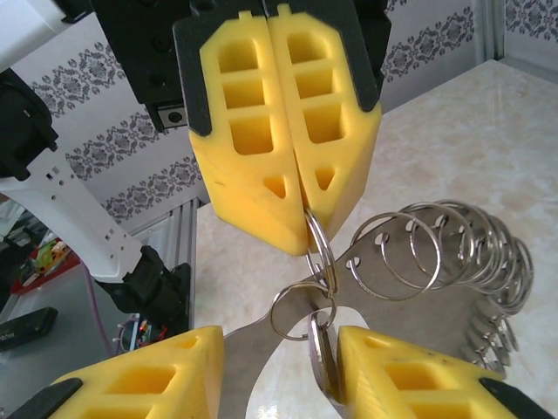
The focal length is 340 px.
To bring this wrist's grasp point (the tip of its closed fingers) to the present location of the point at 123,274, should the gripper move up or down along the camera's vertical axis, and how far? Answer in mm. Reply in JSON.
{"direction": "down", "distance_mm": 49}

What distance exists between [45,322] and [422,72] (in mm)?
960

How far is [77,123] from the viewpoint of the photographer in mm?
683

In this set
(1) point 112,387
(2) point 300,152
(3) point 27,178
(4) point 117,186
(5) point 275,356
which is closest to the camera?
(1) point 112,387

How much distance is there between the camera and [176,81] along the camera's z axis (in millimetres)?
131

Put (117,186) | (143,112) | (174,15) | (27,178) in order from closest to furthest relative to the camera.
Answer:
1. (174,15)
2. (27,178)
3. (143,112)
4. (117,186)

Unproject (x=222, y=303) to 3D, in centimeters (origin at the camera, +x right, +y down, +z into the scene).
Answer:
(-9.2, 14.6, 55.8)

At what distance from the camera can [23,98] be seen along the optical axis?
0.34 m

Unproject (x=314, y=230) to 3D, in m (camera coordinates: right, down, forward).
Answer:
(0.009, 0.004, 0.084)

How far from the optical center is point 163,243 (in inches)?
29.77

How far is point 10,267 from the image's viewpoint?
1.17m

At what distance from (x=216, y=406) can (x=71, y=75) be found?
723 mm

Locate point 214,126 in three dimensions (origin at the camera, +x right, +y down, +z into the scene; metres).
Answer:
(-0.016, -0.022, 0.086)

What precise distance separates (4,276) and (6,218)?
1.384 feet

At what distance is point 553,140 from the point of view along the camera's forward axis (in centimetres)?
49.2

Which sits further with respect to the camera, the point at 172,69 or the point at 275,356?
the point at 275,356

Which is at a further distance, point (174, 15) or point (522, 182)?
point (522, 182)

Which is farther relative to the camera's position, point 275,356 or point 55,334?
point 55,334

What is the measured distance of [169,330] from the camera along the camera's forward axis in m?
0.56

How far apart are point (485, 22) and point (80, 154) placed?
0.88m

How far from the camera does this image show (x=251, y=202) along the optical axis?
0.09 m

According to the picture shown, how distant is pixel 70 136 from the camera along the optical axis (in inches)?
27.42

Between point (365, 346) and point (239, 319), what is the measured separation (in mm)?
470

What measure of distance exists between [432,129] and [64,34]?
0.67 metres

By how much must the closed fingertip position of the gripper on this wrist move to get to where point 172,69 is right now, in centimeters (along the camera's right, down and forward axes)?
(-4.0, -8.9, 3.3)

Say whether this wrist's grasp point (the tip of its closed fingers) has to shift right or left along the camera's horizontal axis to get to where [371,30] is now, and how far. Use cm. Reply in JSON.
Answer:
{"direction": "right", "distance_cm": 3.5}

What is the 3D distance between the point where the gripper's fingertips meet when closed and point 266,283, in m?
0.46
